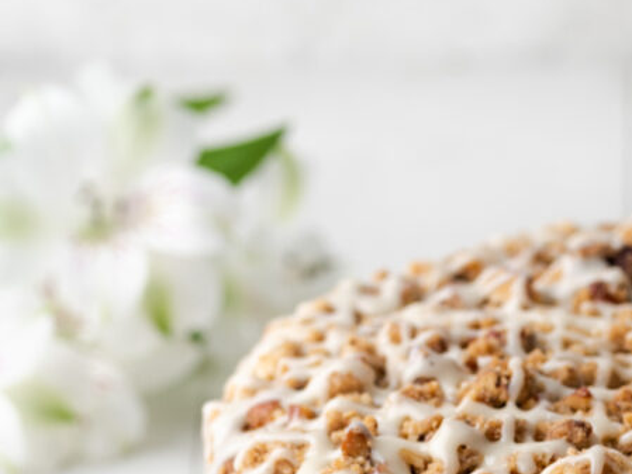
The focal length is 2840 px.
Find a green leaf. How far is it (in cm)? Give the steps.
Pixel: (241, 155)
Endpoints: (200, 166), (287, 130)
Size in the image = sqrt((287 - 200)^2 + (166 - 130)^2) = 94 px
Physical size ≈ 2.8 cm
Distance = focal length * physical size / size in the image = 2840 * 2.8 / 94 = 84.6 cm
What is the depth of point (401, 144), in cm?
105.5
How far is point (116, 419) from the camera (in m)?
0.803
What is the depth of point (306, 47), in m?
1.139
